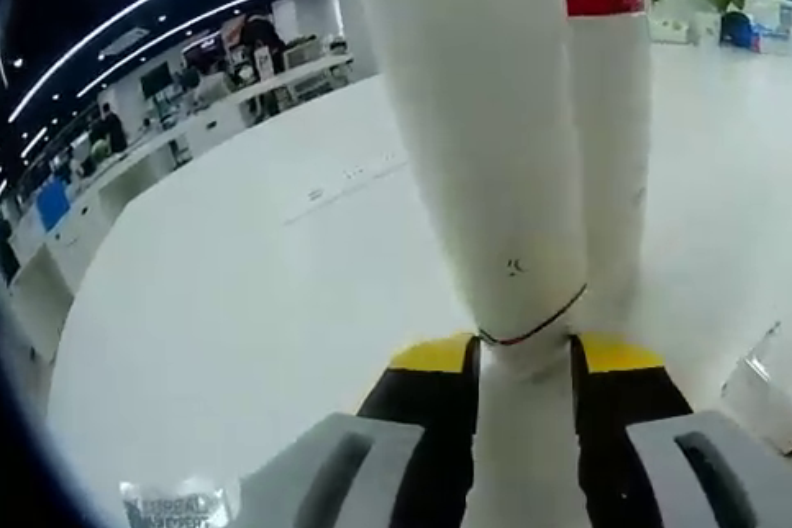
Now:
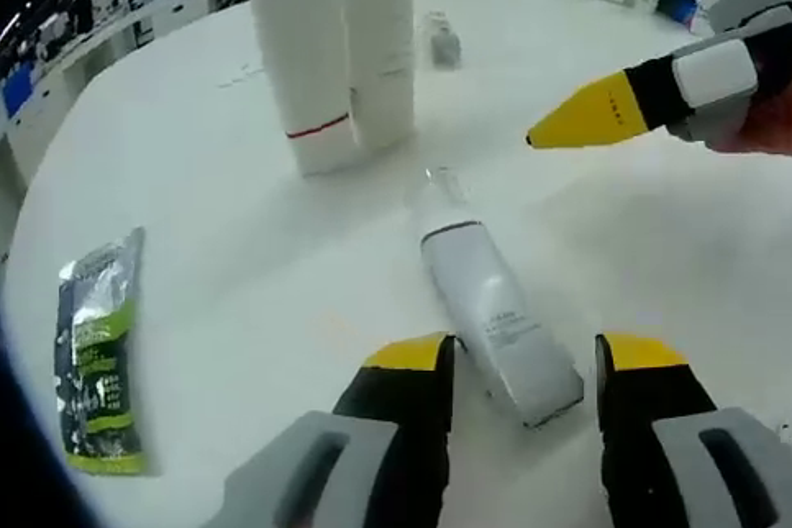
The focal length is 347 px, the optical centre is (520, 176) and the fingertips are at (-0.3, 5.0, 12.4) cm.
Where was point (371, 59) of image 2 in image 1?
[610, 182]
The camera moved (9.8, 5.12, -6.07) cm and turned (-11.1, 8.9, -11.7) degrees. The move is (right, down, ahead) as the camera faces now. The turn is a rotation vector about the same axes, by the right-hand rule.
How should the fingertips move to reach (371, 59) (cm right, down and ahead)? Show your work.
Match in image 1: (610, 182)
Lens distortion: too large to triangulate
Depth by eye ≈ 17.9 cm
Right of the camera ≈ -8.6 cm
Down from the camera ≈ -6.7 cm
Offset = (right, down, depth) - fingertips = (-8.6, -6.7, 17.9) - (-0.3, 5.0, 12.4) = (-8.3, -11.7, 5.5) cm
Between the fingers? no
